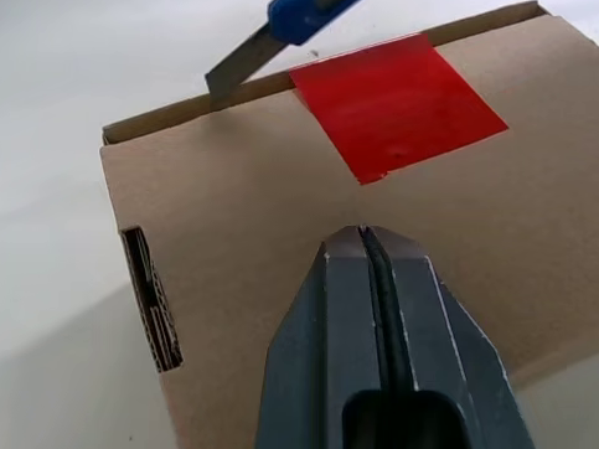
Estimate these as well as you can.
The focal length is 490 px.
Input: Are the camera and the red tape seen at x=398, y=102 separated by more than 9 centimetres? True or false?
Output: true
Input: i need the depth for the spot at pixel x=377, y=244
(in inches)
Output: ~3.5 inches
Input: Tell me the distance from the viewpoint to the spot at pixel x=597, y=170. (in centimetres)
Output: ~12.0 centimetres
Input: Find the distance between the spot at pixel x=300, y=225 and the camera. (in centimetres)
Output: ~11.6 centimetres
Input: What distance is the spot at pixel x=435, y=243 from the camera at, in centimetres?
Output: ~11.0 centimetres
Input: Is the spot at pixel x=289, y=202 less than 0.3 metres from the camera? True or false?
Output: true
